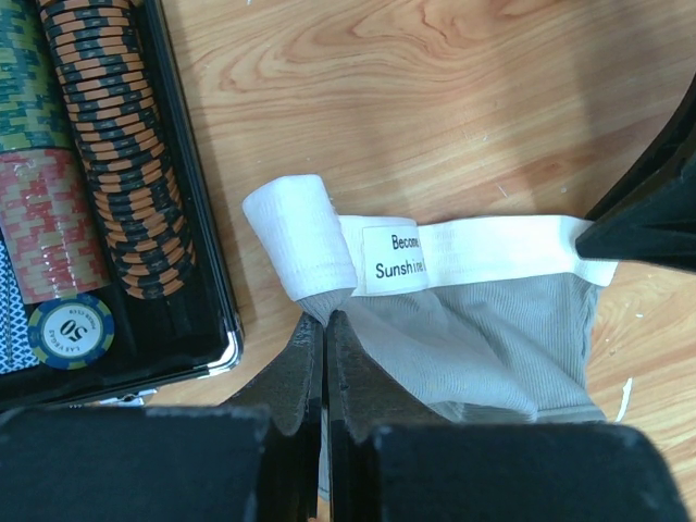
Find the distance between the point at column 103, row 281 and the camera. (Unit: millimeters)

Around 222 millimeters

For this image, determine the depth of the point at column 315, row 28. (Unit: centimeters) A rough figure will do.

Around 25 centimeters

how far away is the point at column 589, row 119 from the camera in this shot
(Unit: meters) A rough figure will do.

Around 0.28 meters

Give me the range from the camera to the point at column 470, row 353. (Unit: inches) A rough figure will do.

Around 10 inches

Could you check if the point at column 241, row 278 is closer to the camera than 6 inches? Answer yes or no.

No

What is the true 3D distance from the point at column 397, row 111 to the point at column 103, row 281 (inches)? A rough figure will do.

Around 7 inches

